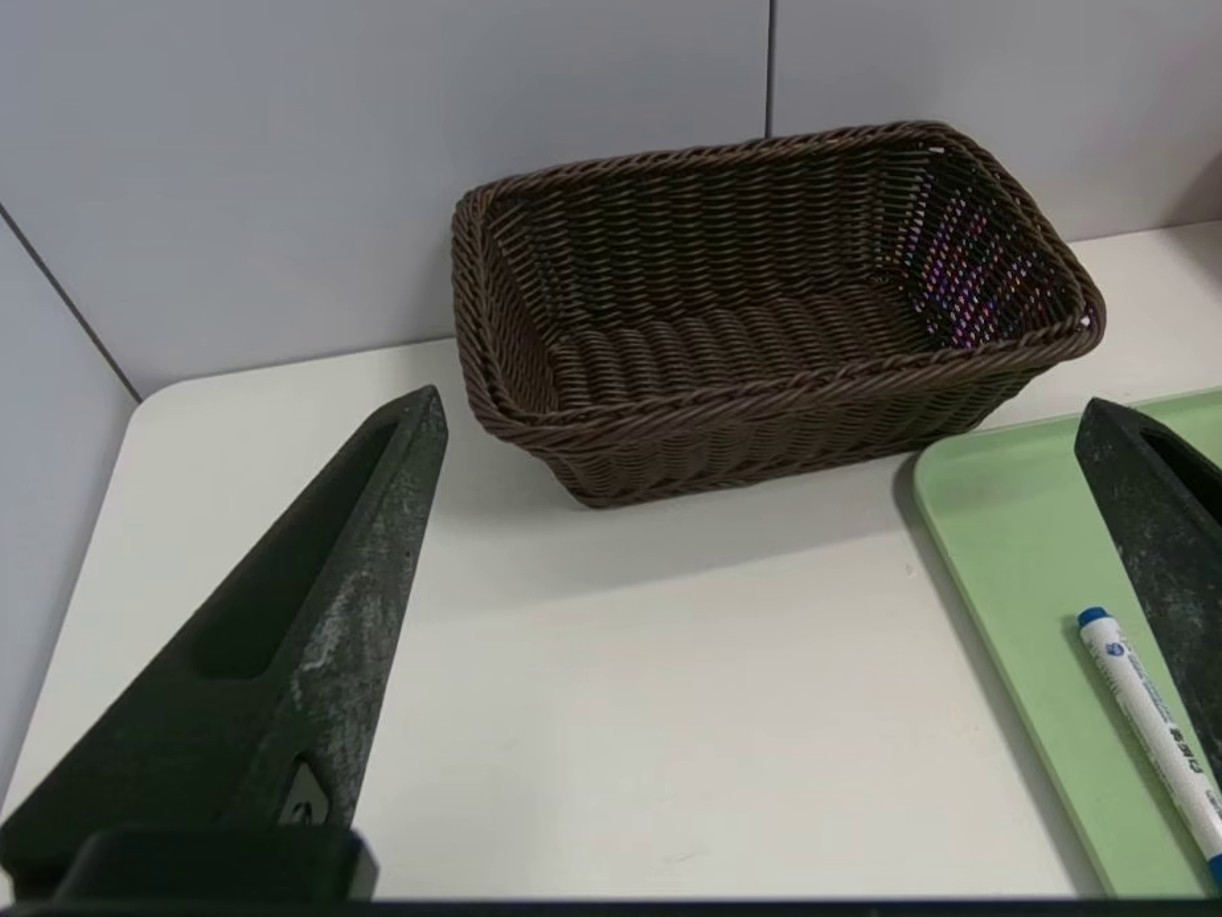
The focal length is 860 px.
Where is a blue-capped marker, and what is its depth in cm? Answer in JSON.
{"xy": [1167, 746], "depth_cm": 33.7}
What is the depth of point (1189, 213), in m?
0.60
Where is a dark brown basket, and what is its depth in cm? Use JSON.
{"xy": [755, 310], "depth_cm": 53.8}
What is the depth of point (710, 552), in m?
0.43
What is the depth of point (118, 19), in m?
0.38
